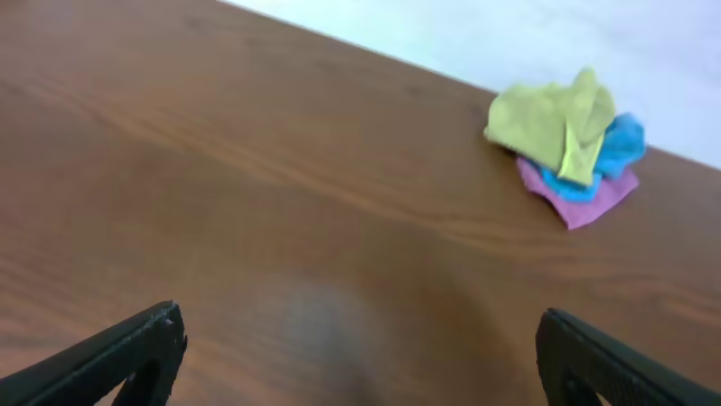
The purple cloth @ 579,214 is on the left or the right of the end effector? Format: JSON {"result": "right"}
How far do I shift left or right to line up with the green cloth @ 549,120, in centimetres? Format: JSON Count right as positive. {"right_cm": 22.0}
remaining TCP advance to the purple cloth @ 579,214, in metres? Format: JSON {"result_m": 0.292}
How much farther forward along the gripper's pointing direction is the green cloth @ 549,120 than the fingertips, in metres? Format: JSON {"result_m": 0.351}
